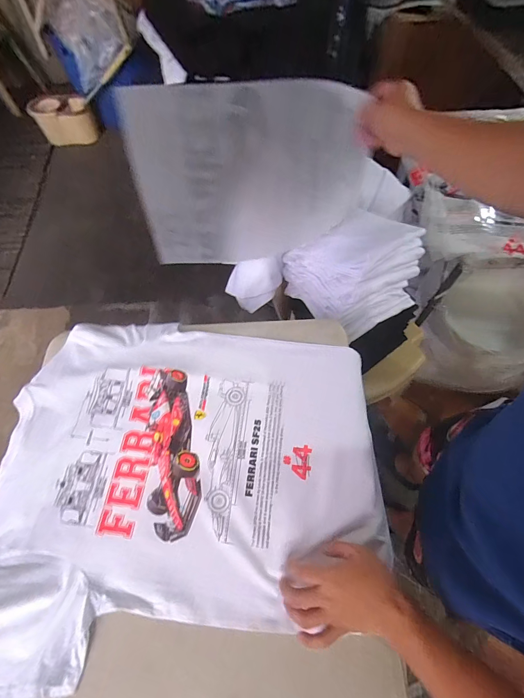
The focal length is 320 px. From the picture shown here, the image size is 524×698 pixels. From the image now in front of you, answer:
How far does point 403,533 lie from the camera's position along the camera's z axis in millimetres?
1014

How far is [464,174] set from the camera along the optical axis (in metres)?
0.400

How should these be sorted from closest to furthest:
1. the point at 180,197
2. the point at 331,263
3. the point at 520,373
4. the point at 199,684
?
the point at 199,684
the point at 180,197
the point at 331,263
the point at 520,373

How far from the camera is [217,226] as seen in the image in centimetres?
66.8

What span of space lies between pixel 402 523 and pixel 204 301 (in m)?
1.341

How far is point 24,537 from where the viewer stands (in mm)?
495

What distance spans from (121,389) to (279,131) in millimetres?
535

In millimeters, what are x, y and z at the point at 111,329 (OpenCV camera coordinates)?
(-312, -40, 680)

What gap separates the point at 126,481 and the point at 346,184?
678 mm

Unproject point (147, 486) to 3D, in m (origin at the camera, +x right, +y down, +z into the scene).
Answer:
(-0.188, 0.228, 0.528)

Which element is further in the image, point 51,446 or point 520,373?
point 520,373

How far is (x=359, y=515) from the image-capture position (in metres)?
0.497

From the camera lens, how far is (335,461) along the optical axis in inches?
21.28

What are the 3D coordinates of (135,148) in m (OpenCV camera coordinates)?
(-0.214, -0.338, 0.565)

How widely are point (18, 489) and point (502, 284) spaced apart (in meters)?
1.570

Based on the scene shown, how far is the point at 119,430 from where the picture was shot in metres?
0.574

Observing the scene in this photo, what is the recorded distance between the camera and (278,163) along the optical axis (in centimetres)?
59.5

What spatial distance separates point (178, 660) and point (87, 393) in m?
0.439

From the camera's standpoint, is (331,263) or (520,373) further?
(520,373)

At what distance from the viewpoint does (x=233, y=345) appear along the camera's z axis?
637 mm

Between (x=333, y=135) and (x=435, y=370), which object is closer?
(x=333, y=135)

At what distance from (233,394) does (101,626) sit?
1.272ft

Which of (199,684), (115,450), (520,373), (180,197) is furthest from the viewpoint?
(520,373)
